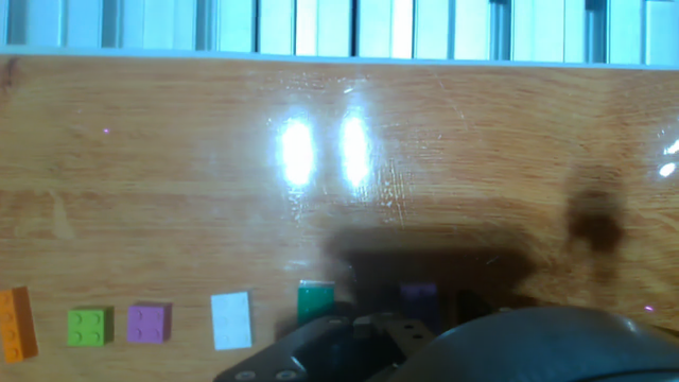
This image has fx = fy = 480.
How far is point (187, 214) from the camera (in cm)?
22.3
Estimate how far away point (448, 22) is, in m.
0.227
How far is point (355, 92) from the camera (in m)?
0.224
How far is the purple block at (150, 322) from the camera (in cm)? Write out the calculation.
True span ≈ 1.7 cm
Opposite edges: (129, 321), (170, 323)
Span in pixels = √((170 - 129)² + (323 - 321)²) = 41 px
Depth = focal length · true span / span in pixels = 480 · 1.7 / 41 = 19.9 cm
